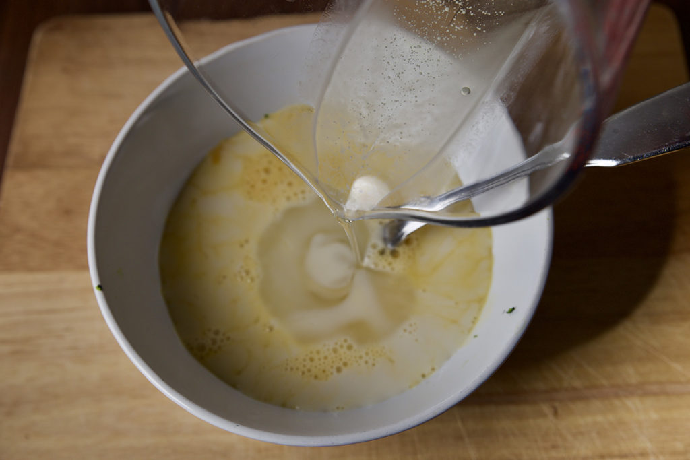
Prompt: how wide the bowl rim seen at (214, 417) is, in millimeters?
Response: 135 mm

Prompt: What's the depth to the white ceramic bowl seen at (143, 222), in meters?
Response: 0.286 m

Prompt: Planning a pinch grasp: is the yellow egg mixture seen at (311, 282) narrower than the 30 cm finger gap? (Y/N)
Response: Y

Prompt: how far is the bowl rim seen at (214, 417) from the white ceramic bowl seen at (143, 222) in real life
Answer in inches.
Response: 3.4 in

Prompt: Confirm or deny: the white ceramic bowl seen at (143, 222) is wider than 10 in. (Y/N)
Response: N

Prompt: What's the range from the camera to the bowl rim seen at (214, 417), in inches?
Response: 9.4 in

